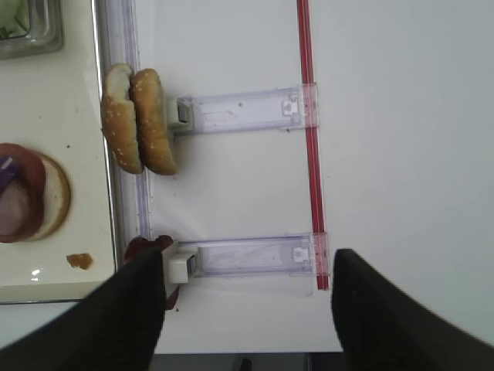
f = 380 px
- If a scanner moves across this frame left to right, which of the pale bottom bun at (57, 189) or the red strip at (302, 22) gets scanned earlier?
= the pale bottom bun
- Which sits closer to the frame's left border: the red strip at (302, 22) or the pale bottom bun at (57, 189)?
= the pale bottom bun
- Scanning the photo from top to bottom, do you reach the pale bottom bun at (57, 189) before the red strip at (302, 22)?
= no
